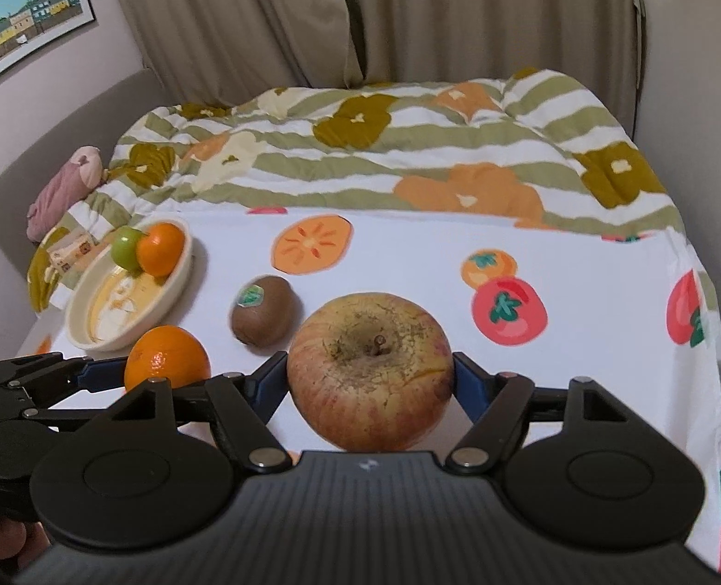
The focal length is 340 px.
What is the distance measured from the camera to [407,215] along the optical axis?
0.358 metres

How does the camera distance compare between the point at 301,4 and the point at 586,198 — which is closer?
the point at 586,198

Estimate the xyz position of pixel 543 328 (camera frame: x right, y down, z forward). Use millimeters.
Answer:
(134, 27, 227)

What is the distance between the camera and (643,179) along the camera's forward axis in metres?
0.488

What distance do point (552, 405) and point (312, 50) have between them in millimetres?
1332

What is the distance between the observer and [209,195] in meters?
0.855

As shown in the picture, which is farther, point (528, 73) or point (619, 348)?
point (528, 73)

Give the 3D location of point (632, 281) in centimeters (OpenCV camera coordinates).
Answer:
(23.1, -0.6, 22.6)

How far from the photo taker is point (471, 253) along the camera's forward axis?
288 millimetres

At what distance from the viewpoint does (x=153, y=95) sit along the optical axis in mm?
1274

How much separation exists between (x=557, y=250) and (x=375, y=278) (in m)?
0.165

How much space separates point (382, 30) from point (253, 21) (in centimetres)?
52.7

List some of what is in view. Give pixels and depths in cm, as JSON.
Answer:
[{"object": "apple", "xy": [369, 377], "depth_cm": 11.0}]

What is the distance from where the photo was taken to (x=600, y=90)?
885 millimetres

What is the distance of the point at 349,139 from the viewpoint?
85.1 centimetres

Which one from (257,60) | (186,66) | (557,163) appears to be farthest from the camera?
(186,66)

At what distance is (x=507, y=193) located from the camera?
57.9cm

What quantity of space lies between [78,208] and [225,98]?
35.96 inches
